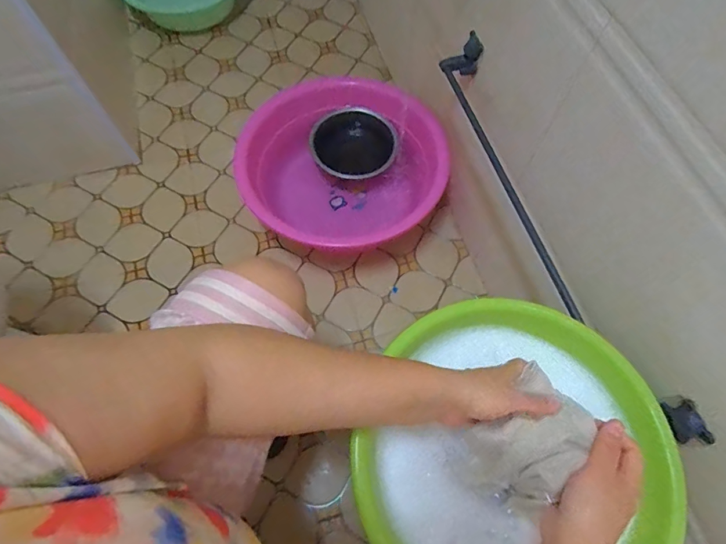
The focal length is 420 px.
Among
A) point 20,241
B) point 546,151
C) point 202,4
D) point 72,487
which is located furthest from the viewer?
point 202,4

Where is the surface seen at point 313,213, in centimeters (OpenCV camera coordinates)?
(-11.9, -14.0, 100.8)

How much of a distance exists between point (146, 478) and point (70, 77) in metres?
0.90

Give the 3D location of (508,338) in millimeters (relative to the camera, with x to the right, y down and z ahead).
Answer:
(187, 85, 532)

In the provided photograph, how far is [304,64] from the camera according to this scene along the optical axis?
1200mm

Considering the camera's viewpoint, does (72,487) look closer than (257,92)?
Yes

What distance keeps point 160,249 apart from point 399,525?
2.631 feet

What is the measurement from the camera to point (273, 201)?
1.01m

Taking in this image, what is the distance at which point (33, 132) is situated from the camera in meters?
0.94

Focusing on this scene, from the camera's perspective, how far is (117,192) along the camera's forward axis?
1039 millimetres

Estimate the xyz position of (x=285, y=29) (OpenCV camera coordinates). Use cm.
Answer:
(-22.5, -70.8, 122.5)

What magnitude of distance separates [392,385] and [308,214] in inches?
27.05

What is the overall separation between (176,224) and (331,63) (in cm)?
62.9

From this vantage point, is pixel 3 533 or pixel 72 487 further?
pixel 72 487

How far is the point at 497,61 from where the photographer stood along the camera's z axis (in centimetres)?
67.7

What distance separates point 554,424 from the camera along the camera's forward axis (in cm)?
41.6

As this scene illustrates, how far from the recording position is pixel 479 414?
40.7 centimetres

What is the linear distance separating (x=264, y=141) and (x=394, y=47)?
0.48 meters

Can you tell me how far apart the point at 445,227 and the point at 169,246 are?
650mm

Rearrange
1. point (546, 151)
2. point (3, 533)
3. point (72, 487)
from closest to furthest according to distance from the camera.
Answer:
point (3, 533)
point (72, 487)
point (546, 151)

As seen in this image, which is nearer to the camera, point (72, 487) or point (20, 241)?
point (72, 487)

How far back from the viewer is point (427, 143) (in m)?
0.92

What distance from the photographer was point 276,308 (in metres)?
0.42
